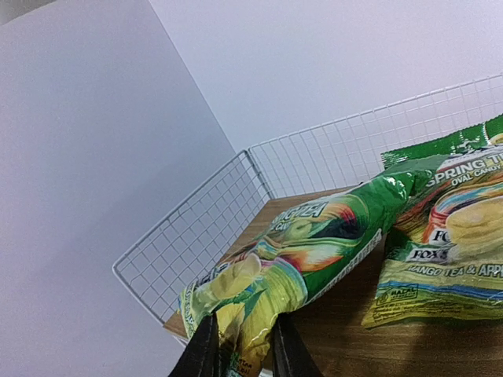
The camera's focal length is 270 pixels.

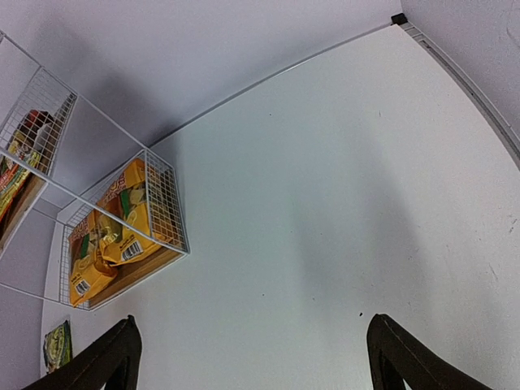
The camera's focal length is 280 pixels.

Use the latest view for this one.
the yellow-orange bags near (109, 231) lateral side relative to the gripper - Left
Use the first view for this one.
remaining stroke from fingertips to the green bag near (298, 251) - 1.9cm
